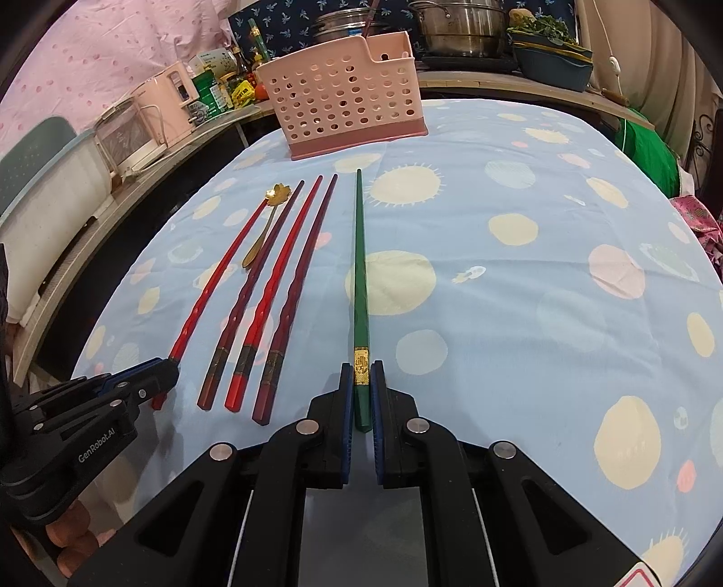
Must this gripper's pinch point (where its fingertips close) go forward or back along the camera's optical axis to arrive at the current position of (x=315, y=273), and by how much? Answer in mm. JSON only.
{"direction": "forward", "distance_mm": 53}

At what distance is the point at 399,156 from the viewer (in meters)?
0.263

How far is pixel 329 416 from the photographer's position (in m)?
0.082

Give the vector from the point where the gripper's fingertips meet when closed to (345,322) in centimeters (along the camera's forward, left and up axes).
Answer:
(2.4, 1.1, 2.6)

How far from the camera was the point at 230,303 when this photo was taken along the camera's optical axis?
0.609 ft

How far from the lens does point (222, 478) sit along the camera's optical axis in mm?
51

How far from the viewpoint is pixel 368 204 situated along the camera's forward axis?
219 mm

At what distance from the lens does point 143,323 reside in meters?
0.202

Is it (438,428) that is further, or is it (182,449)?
(182,449)

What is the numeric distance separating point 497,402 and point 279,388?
0.106m

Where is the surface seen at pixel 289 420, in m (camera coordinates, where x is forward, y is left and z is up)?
(0.123, 0.036, -0.056)

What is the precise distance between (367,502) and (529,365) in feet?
0.307

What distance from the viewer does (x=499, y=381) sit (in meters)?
0.112

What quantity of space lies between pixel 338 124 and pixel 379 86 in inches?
2.81

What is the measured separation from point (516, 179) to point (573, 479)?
22.5 centimetres

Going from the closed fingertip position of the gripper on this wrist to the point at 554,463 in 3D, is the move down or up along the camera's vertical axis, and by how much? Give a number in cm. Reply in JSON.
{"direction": "down", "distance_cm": 3.0}

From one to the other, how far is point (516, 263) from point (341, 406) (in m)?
0.129

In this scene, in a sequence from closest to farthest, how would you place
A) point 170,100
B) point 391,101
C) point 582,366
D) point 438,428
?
point 438,428, point 582,366, point 391,101, point 170,100

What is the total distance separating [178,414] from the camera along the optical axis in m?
0.137

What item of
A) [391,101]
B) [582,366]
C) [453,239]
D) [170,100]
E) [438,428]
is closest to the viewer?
[438,428]

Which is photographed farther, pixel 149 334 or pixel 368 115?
pixel 368 115

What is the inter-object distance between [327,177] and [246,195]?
109mm

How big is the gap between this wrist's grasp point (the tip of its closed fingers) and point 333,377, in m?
0.016

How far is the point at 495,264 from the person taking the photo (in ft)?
0.498

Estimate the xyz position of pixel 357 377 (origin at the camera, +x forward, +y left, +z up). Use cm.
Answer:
(12.2, 0.3, -3.3)

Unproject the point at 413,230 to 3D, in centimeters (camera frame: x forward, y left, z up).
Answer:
(18.6, -3.4, 5.0)

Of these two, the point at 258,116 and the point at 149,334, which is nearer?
the point at 149,334
